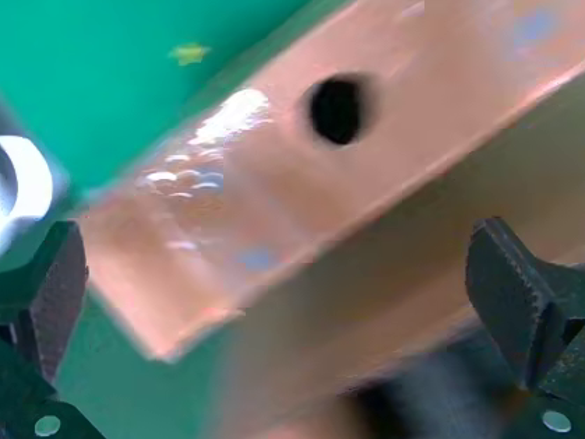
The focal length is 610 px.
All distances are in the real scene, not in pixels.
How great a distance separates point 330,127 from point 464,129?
4.2cm

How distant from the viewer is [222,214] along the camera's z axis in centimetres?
19.3

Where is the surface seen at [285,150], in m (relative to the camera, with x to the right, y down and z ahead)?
(-0.003, -0.021, 0.188)

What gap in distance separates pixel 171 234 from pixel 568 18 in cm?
13.6

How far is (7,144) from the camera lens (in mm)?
416

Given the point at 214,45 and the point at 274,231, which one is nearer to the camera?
the point at 274,231

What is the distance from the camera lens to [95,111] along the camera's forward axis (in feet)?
1.32

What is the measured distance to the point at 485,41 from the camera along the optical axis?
18.4cm

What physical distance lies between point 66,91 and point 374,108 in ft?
0.92

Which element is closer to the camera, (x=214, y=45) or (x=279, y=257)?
(x=279, y=257)

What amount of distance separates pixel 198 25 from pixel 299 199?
228 millimetres

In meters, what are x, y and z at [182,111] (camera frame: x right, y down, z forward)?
(-0.074, -0.073, 0.402)

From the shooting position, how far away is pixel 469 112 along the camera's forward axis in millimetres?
191

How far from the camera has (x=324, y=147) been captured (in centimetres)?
18.9

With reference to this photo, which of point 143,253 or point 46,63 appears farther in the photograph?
point 46,63

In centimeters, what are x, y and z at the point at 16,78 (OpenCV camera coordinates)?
(-18.8, -9.5, 39.6)

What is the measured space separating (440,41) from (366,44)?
0.02 metres

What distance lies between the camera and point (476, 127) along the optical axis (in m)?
0.19

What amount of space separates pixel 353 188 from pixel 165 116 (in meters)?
0.24

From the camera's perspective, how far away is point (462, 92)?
0.19 meters

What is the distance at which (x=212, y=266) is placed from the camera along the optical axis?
7.83 inches
